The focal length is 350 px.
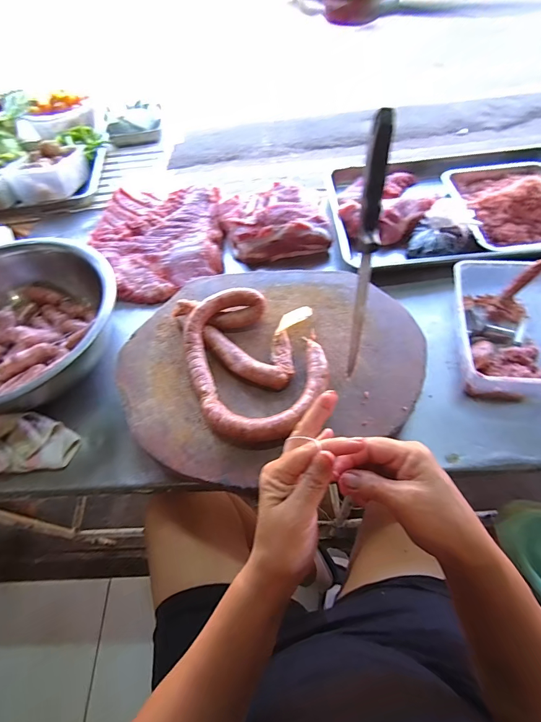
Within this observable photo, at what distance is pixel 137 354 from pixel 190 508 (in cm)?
25.9

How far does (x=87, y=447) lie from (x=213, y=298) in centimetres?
32.1

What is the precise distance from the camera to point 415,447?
1.003ft

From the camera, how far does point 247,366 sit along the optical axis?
510 mm

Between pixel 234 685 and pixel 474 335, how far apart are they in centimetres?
60.1

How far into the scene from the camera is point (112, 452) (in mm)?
573

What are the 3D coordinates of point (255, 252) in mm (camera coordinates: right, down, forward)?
(-32, -243, 786)

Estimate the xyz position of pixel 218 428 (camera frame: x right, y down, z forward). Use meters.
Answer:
(-0.068, 0.088, 0.461)

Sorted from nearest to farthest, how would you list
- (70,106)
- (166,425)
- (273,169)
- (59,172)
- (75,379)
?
(166,425) < (75,379) < (59,172) < (70,106) < (273,169)

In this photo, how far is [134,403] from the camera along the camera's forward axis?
50.8 centimetres

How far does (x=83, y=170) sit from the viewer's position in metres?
0.99

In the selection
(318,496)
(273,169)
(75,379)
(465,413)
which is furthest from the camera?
(273,169)

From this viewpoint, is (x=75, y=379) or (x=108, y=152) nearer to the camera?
(x=75, y=379)

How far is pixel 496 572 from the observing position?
27.6 centimetres

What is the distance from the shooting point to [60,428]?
0.58 m

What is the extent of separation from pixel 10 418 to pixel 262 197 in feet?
2.23

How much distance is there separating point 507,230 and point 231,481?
2.524 feet

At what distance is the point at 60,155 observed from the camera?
1.00m

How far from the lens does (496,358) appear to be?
1.957 ft

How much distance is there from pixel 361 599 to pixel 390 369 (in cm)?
33.0

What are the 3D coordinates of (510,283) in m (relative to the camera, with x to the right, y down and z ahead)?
(0.436, -0.140, 0.640)

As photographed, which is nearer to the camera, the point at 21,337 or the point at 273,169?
the point at 21,337

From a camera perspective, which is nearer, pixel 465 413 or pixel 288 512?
pixel 288 512
